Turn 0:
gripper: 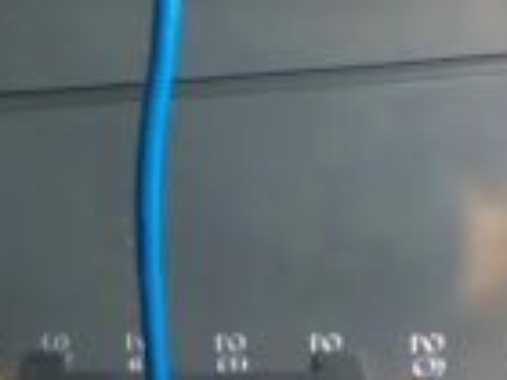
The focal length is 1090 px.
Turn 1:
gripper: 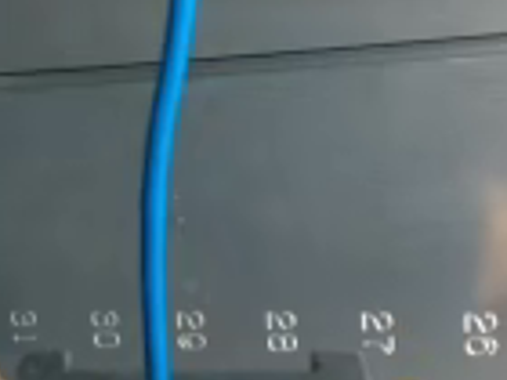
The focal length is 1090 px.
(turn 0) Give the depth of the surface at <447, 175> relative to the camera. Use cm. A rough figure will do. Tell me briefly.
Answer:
Approximately 21cm.
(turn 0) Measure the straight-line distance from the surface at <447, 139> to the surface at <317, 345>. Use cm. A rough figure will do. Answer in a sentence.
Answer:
That's roughly 5cm.
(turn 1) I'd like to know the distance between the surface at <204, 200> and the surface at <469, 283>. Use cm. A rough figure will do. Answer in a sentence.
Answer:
That's roughly 6cm.
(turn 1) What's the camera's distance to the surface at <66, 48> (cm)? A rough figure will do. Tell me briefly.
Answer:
Estimated at 23cm.
